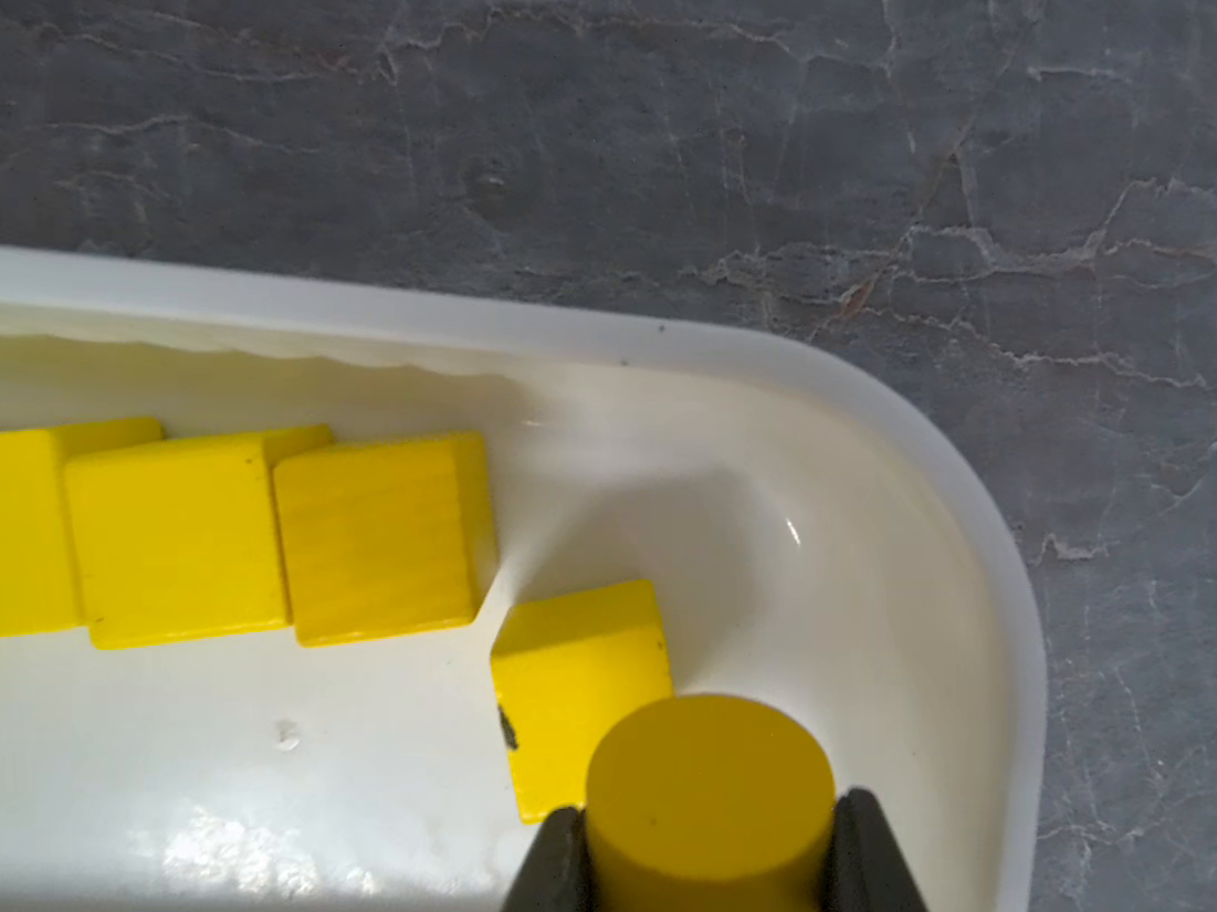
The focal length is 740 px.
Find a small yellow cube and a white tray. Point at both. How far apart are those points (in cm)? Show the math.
Small yellow cube: at (579, 656), depth: about 13.0 cm
White tray: at (911, 427), depth: about 10.2 cm
Gap across the image: about 6.2 cm
Depth gap = 13.0 - 10.2 = 2.8 cm
Total distance = sqrt(gap across the image^2 + depth gap^2) = sqrt(6.2^2 + 2.8^2) = 6.8 cm
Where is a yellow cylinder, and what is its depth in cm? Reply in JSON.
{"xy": [710, 777], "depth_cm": 8.6}
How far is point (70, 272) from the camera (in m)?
0.083
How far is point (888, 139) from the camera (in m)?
0.161
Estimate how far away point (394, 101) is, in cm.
14.8
